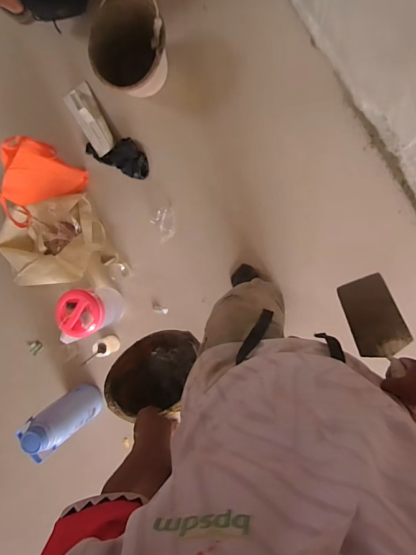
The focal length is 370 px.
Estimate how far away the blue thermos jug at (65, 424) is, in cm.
132.0
